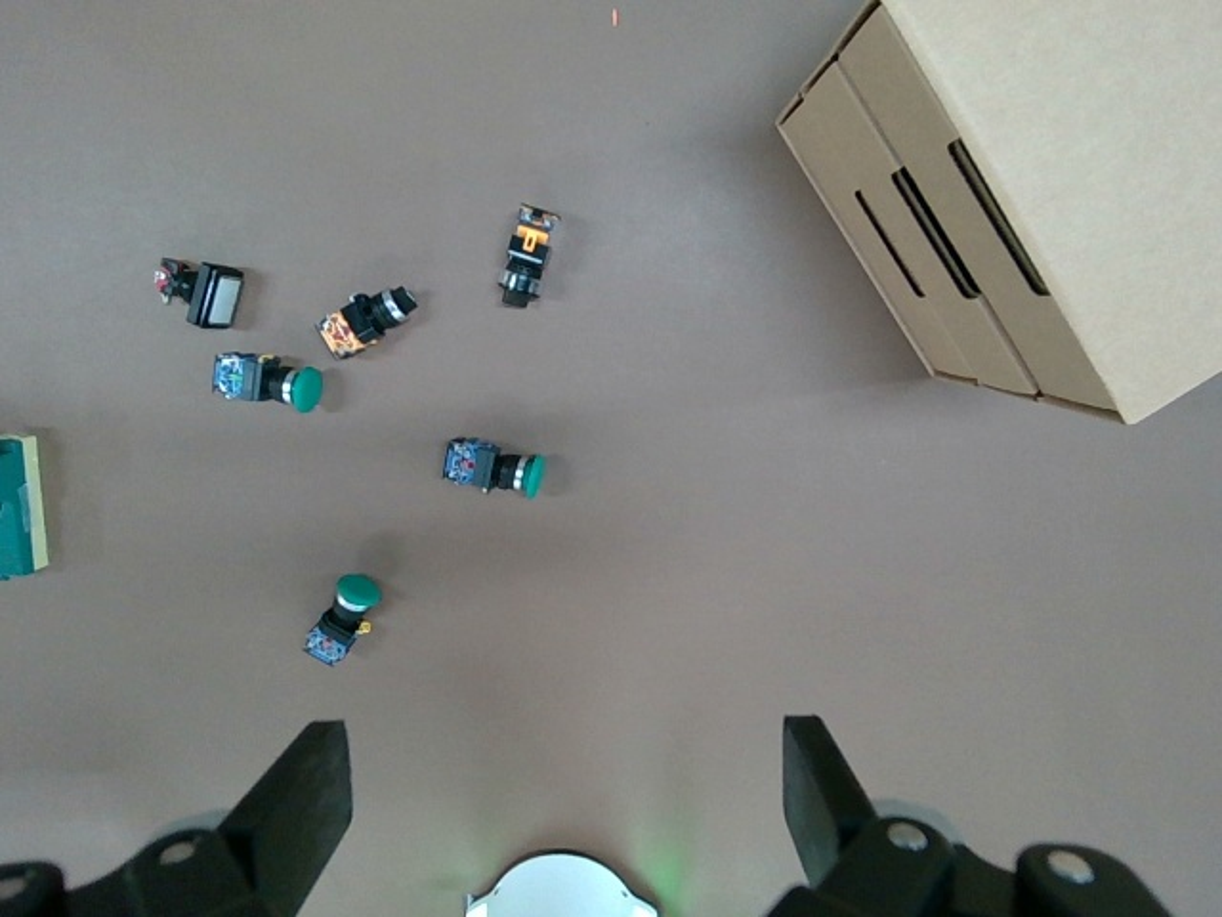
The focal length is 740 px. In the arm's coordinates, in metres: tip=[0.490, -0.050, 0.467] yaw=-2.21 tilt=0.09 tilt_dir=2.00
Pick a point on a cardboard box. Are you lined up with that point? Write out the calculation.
Cardboard box: at (1007, 157)
Spot straight below the gripper: (622, 422)
Error right in the image ≈ 0.187 m
Error up in the image ≈ 0.160 m
Image right, in the arm's axes = (cos(yaw), sin(yaw)) = (cos(-2.21), sin(-2.21)) = (-0.597, -0.803)
Image up, in the arm's axes = (-sin(yaw), cos(yaw)) = (0.803, -0.597)
Move = error right × image right + error up × image up = 0.187 × (-0.597, -0.803) + 0.160 × (0.803, -0.597) = (0.017, -0.246) m
New position = tip + move = (0.490, -0.050) + (0.017, -0.246) = (0.507, -0.296) m
Distance to move = √(0.017² + (-0.246)²) = 0.247 m
Lined up (within 0.02 m)? 0.247 ≥ 0.02, so no
